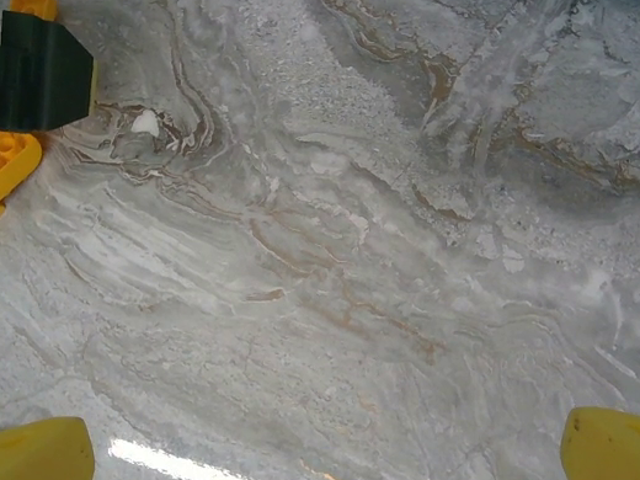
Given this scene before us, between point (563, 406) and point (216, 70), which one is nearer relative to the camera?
point (563, 406)

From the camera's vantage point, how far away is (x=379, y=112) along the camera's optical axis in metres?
0.306

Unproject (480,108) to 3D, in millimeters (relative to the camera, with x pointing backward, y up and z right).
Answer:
(-294, 80, 98)

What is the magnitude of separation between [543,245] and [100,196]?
28.9 centimetres

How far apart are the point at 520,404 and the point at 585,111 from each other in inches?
6.87

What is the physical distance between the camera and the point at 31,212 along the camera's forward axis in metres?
0.341

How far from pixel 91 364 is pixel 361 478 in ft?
0.617

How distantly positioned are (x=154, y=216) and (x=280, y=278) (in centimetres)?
9.8

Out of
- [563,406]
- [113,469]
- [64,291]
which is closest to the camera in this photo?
[563,406]

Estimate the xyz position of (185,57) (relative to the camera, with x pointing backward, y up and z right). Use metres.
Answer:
(-0.338, 0.128, -0.094)

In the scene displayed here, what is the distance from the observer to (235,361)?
29.7cm

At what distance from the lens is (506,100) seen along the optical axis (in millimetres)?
292

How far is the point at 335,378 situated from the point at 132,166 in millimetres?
198

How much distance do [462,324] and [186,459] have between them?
0.188m

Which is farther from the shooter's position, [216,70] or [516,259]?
[216,70]

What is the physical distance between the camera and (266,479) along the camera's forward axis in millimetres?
283

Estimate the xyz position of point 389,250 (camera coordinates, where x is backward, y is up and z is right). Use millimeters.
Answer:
(-291, -6, 42)

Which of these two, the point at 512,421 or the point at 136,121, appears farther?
the point at 136,121

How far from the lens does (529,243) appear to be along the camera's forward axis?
277 mm

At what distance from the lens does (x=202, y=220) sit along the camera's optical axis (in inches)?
12.45

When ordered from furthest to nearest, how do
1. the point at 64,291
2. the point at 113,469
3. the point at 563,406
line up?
the point at 64,291
the point at 113,469
the point at 563,406

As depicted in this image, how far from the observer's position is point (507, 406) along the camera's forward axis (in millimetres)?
265

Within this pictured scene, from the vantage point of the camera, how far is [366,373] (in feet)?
0.924
